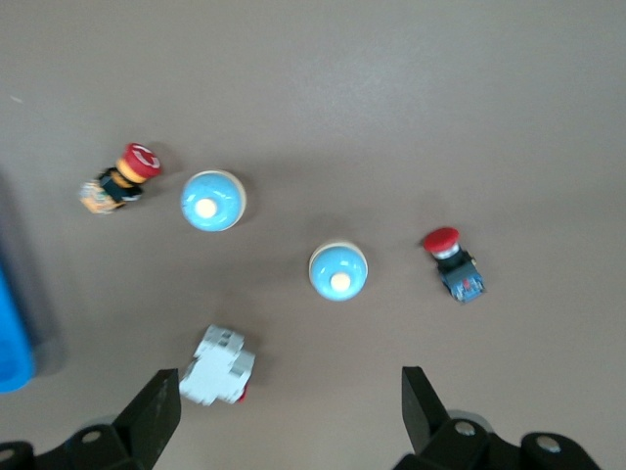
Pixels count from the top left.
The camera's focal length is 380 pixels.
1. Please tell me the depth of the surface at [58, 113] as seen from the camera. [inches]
Estimated at 14.8 inches.
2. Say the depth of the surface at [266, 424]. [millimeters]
About 486 millimeters.
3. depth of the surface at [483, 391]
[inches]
18.5 inches, roughly.
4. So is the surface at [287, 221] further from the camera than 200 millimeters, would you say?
Yep
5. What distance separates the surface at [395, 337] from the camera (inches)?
17.7 inches.
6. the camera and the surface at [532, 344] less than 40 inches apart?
Yep
